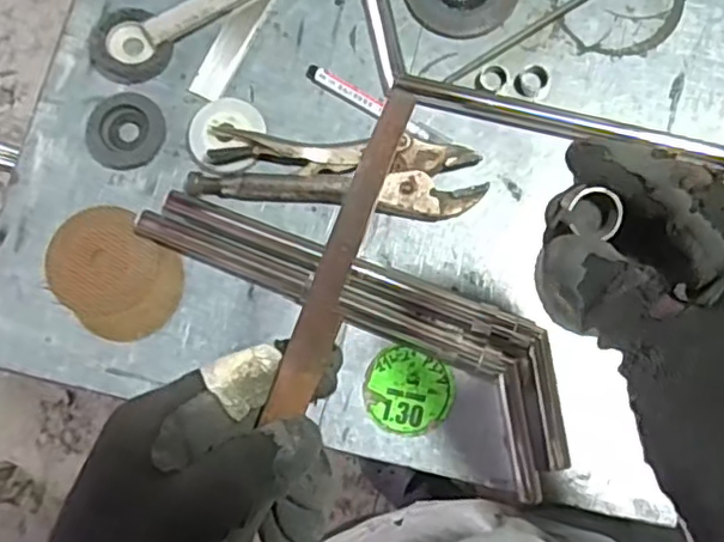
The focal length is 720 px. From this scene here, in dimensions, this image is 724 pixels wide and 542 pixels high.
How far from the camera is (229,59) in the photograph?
1.943ft

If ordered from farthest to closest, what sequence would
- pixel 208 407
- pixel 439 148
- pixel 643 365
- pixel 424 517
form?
pixel 439 148 → pixel 424 517 → pixel 208 407 → pixel 643 365

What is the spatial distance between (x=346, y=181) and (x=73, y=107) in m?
0.23

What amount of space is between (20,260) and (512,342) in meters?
0.39

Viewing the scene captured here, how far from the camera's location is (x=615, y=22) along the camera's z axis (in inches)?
22.28

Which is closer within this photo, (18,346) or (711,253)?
(711,253)

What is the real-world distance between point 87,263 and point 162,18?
20.5cm

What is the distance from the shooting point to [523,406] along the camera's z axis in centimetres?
51.6

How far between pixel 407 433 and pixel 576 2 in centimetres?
37.4

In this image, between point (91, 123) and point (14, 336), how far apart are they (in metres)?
0.17

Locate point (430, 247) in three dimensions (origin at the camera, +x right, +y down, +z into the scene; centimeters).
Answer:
(5.4, -1.9, 55.6)

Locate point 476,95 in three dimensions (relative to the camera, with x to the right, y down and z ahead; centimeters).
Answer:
(9.3, -14.2, 56.4)

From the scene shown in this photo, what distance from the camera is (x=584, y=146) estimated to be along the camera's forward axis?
27.7cm

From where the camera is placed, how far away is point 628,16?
56.5 centimetres

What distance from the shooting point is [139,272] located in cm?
57.5

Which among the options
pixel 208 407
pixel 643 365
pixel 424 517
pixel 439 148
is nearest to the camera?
pixel 643 365

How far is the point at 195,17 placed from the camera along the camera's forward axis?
23.31 inches

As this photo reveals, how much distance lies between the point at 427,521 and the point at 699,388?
0.28 m

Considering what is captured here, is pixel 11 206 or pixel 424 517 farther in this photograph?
pixel 11 206

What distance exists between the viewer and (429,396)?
21.23 inches

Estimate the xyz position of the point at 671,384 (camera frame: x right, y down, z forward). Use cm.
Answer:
(11.5, 4.2, 25.8)

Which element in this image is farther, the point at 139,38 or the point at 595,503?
the point at 139,38

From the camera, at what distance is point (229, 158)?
572mm
